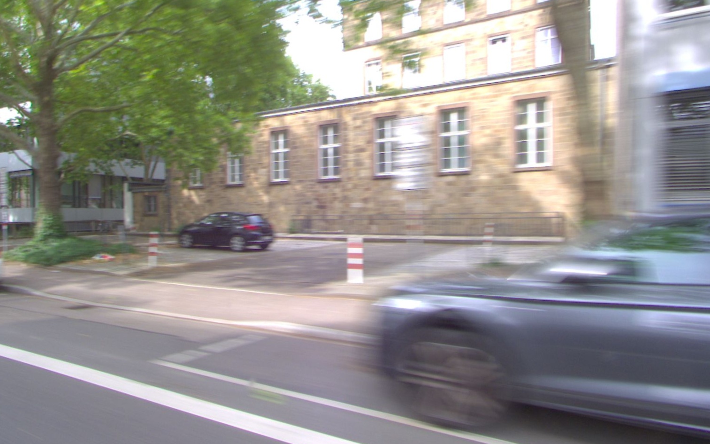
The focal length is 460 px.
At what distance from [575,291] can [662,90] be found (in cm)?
901

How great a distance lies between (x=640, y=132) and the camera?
34.9 ft

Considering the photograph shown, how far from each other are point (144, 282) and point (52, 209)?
281 inches

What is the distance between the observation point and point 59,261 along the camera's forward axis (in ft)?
43.4

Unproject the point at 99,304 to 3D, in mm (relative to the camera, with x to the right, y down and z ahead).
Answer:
(-5072, 1573, 8794)

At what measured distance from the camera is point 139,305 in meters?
8.57

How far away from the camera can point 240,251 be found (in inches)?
670

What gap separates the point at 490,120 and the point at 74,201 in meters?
45.7

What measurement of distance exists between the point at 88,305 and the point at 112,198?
3924 cm

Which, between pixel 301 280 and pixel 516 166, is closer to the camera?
pixel 301 280

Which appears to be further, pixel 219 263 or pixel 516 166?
pixel 516 166

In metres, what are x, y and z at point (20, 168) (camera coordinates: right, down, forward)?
(-28.72, -4.38, 37.47)

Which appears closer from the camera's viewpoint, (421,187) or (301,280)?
(421,187)

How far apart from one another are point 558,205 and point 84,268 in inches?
748

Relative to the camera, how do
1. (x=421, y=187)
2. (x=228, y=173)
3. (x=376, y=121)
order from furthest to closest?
(x=228, y=173) > (x=376, y=121) > (x=421, y=187)

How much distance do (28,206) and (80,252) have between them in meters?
30.4

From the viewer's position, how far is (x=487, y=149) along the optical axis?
22606 millimetres

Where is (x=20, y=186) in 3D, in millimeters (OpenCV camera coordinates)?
(-28995, -2952, 37864)

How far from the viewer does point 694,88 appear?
32.3ft

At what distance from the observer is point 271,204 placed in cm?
2848

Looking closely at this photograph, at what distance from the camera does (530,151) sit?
22.0 m

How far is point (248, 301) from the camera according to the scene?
864 cm

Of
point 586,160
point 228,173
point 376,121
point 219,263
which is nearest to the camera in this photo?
point 586,160
